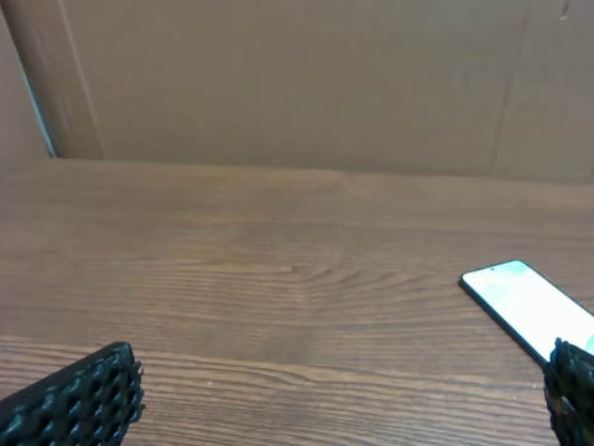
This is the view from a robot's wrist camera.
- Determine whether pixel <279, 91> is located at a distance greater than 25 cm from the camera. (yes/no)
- Yes
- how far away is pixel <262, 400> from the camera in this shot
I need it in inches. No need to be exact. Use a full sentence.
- From the lens, pixel <262, 400> is about 11 in away.
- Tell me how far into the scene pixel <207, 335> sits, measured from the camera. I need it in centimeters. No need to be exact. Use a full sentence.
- Pixel <207, 335> appears at a camera distance of 34 cm.
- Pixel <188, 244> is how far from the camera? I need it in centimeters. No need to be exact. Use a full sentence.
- From where the picture was taken, pixel <188, 244> is about 45 cm away.
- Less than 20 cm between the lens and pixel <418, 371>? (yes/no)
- No
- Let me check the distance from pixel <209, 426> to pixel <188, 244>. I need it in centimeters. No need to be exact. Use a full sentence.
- Measured in 3D, the distance from pixel <209, 426> to pixel <188, 244> is 23 cm.
